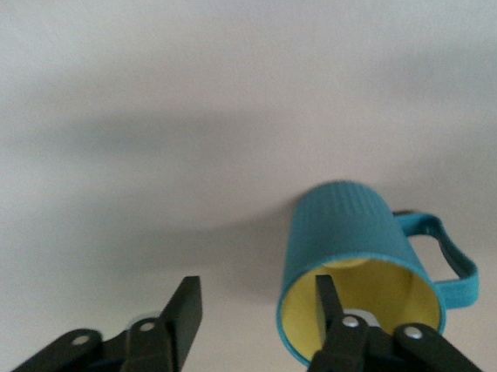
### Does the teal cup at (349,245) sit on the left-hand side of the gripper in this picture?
No

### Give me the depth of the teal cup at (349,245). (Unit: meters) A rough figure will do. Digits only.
0.17

